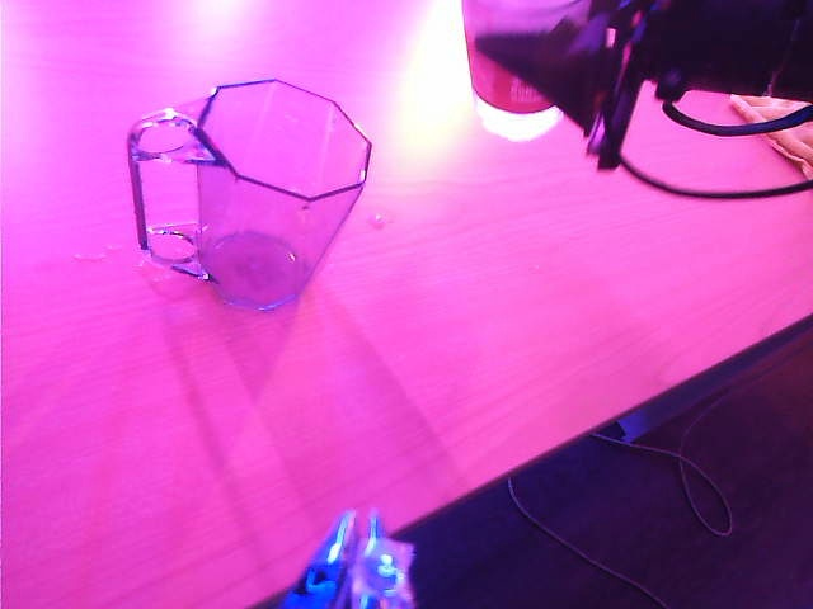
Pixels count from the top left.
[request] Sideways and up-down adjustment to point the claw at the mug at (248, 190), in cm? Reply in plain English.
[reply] Go 6.7 cm left and 0.1 cm up.
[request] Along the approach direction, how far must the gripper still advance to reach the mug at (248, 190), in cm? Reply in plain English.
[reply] 18.1 cm ahead.
